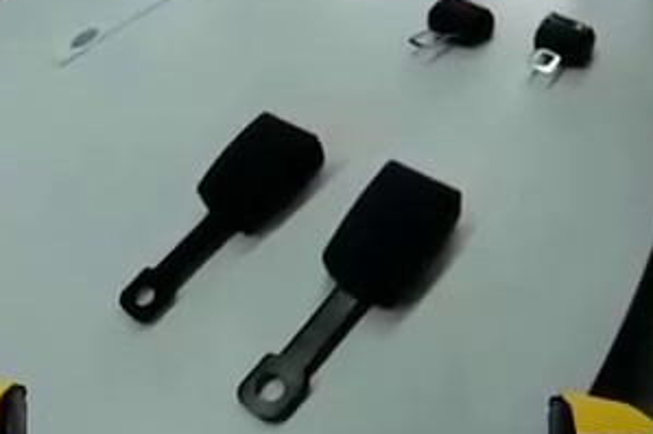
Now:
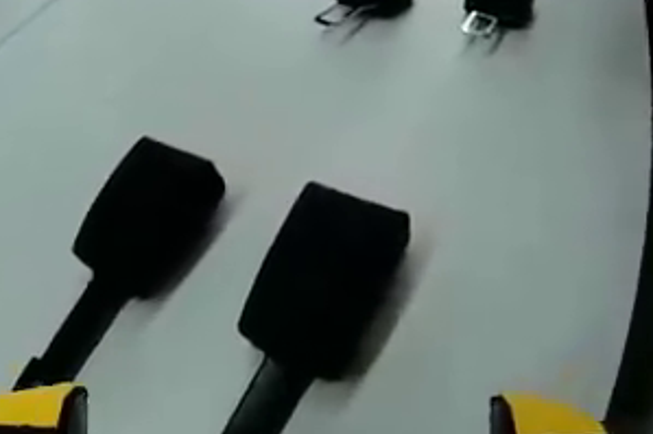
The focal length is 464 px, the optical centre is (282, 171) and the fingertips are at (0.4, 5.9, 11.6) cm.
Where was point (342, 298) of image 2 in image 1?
[402, 244]
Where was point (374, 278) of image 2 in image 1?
[430, 235]
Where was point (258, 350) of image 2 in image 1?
[333, 278]
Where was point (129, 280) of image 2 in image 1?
[238, 219]
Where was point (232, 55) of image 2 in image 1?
[338, 60]
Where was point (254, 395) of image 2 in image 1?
[323, 313]
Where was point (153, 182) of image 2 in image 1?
[268, 147]
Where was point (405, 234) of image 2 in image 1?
[457, 207]
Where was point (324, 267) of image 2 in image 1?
[392, 220]
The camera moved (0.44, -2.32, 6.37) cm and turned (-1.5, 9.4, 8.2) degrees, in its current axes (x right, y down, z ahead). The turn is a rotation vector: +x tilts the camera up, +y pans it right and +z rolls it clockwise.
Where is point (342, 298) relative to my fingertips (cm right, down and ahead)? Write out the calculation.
Match in image 1: (402, 244)
Lens distortion: small
With the camera's turn undone = (402, 244) rotated by (1.5, -9.4, -8.2) degrees = (331, 218)
Parallax in y = 218 - 298 = -80 px
Pixels from centre = 218 - 171 = 47 px
Depth = (focal length × move down - pixels from centre × move ahead) / parallax = (464 × (-2.32) - 47 × 6.37) / (-80) = (-1076.48 - 299.39) / (-80) = -1375.87 / (-80) = 17.2 cm
Right of the camera ≈ 2.3 cm
Down from the camera ≈ 4.9 cm
From the fingertips = (right, down, depth) - fingertips = (2.3, 4.9, 17.2) - (0.4, 5.9, 11.6) = (1.9, -1.0, 5.6) cm
Is that point where the fingertips would close? no
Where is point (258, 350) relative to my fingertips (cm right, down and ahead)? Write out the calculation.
Match in image 1: (333, 278)
Lens distortion: too large to triangulate
Estimated depth ≈ 17.1 cm
Right of the camera ≈ -0.9 cm
Down from the camera ≈ 7.0 cm
From the fingertips = (right, down, depth) - fingertips = (-0.9, 7.0, 17.1) - (0.4, 5.9, 11.6) = (-1.3, 1.1, 5.5) cm
Is that point where the fingertips would close? no
